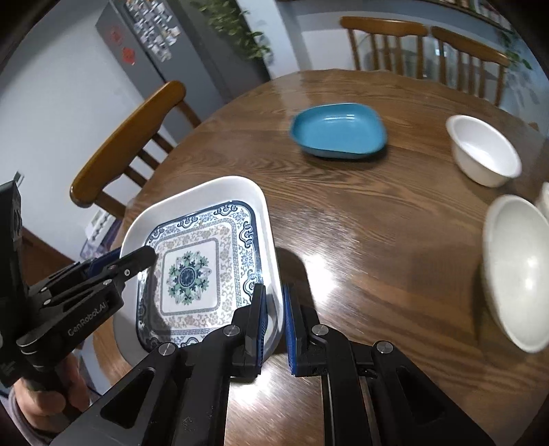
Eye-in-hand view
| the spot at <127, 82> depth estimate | 41.4 inches |
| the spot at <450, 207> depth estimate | 6.9 inches |
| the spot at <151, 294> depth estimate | 6.1 inches |
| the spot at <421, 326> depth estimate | 5.4 inches |
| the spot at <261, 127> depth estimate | 14.2 inches |
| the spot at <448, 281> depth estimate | 5.7 inches |
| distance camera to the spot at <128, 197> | 58.6 inches |
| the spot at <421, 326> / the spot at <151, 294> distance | 9.2 inches |
